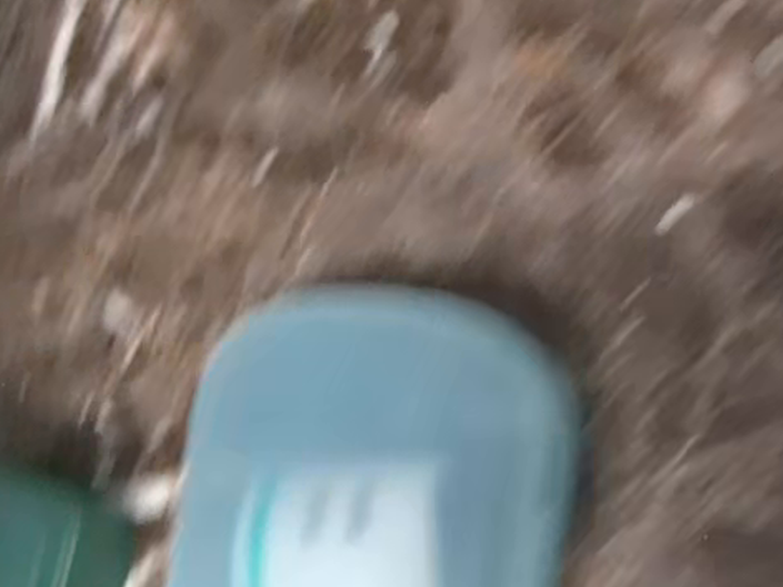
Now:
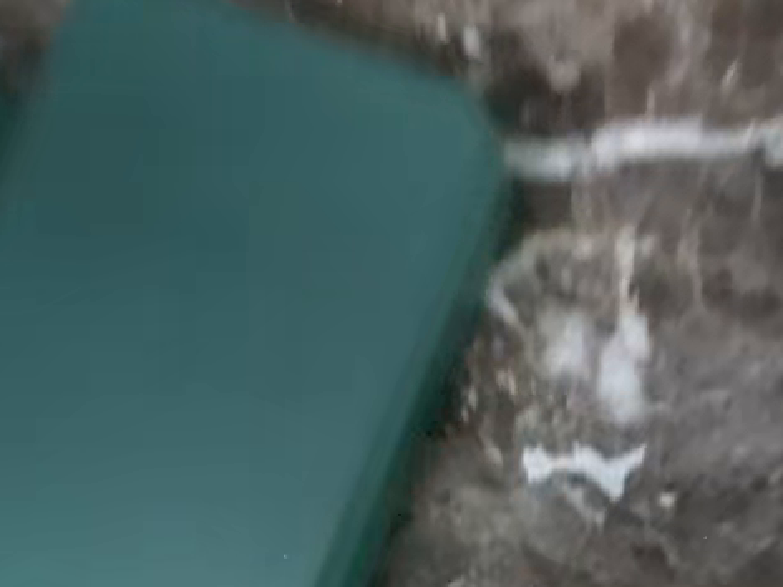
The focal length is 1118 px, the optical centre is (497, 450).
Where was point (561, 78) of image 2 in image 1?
[158, 433]
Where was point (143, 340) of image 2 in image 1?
out of view
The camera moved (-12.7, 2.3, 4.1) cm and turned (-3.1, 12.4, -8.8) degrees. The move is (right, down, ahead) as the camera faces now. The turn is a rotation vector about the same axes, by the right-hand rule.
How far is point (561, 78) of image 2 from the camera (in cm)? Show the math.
Same point in image 1: (158, 433)
Lens distortion: small, but non-square pixels can throw off triangulation
Depth ≈ 17.2 cm
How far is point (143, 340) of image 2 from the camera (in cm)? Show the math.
Same point in image 1: out of view, so can't triangulate
Depth ≈ 15.1 cm
